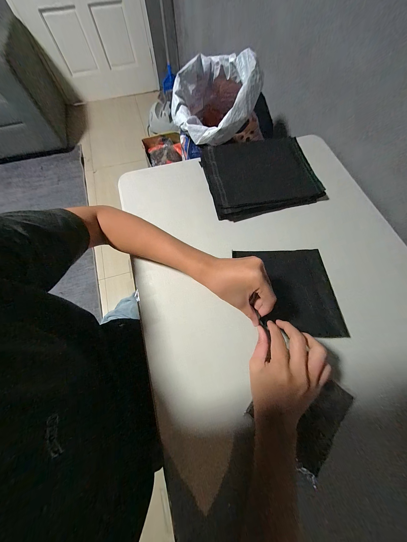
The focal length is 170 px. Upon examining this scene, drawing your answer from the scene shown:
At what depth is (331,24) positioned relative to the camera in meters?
0.492

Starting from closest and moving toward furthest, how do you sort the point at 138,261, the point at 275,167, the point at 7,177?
the point at 138,261, the point at 275,167, the point at 7,177

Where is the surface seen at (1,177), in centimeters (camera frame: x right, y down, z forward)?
(-165.7, -76.9, 143.2)

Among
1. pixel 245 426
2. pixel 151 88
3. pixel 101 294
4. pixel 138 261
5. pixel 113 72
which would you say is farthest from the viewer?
pixel 151 88

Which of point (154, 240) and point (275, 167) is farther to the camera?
point (275, 167)

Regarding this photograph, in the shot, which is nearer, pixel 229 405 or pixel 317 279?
pixel 229 405

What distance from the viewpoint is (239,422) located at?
273 mm

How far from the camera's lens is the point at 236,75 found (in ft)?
1.696

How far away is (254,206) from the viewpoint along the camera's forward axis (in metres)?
0.398

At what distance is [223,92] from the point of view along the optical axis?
22.31 inches

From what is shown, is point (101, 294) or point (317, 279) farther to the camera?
point (101, 294)

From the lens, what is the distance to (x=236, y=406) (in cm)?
28.0

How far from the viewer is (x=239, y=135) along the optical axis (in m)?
0.504

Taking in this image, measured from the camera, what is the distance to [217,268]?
0.279m

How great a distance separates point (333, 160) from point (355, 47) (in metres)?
0.349

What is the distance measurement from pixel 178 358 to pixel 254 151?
0.501 metres

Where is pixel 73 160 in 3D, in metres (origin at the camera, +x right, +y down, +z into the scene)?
(-1.078, -0.920, 1.448)

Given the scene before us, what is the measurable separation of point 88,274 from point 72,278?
0.091 metres

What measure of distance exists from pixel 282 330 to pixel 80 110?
2432 millimetres

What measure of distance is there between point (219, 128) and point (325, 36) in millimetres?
461

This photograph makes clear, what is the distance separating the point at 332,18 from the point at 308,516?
3.708 ft

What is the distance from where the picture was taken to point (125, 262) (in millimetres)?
1142

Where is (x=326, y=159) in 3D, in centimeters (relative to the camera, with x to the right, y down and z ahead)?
(33.3, -30.2, 47.2)
